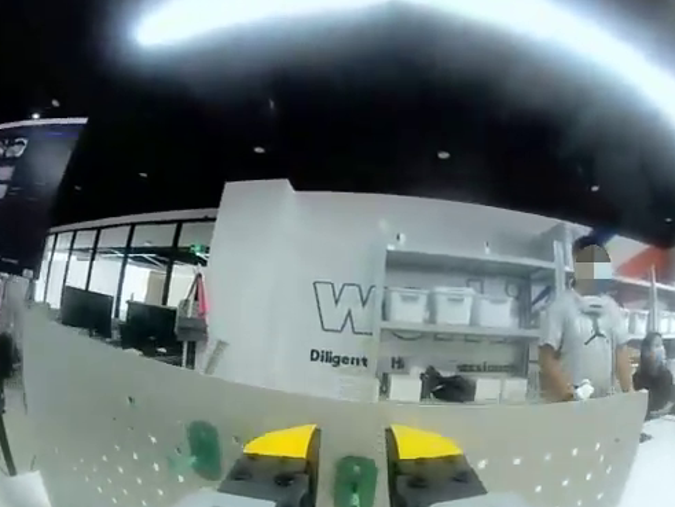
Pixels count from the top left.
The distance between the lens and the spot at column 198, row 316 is 2.465 meters.
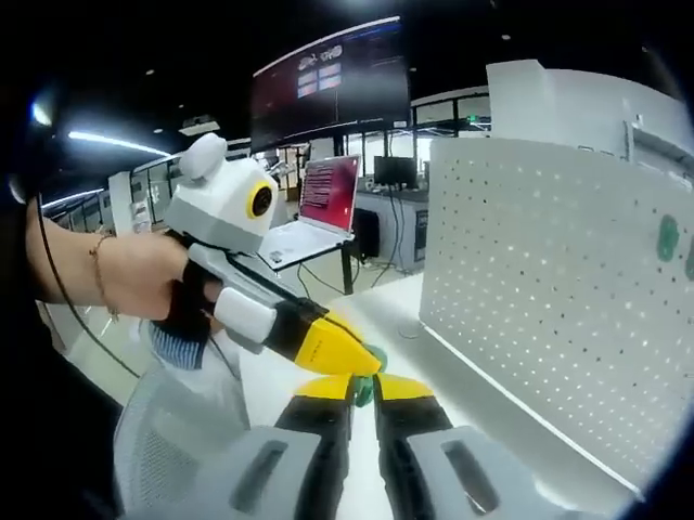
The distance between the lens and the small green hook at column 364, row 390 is 0.124 meters.
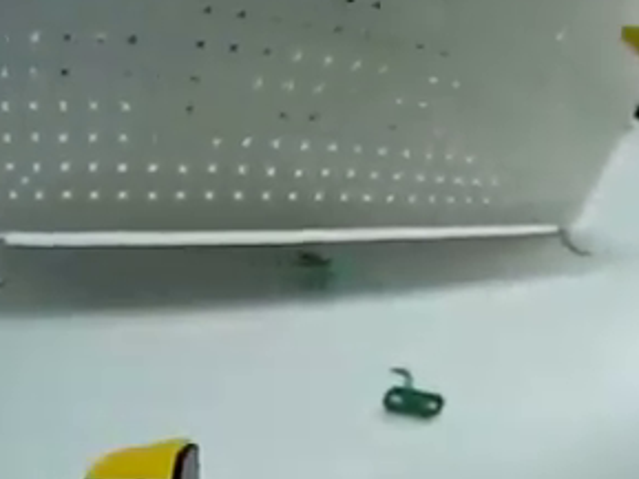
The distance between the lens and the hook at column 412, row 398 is 0.313 meters.
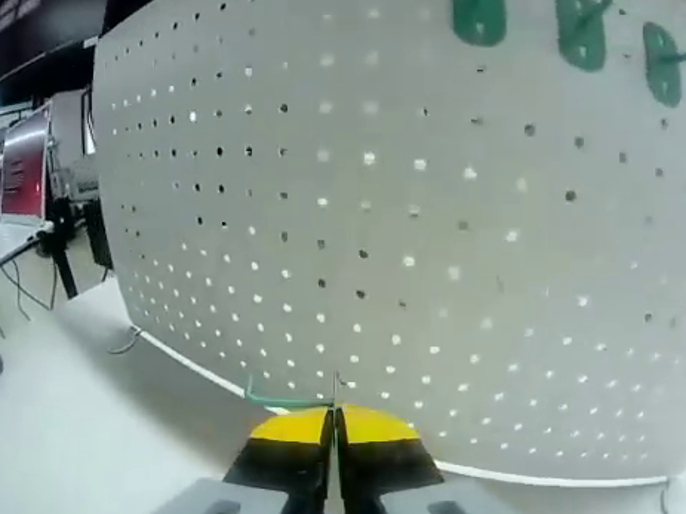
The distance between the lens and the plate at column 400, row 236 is 0.162 meters.
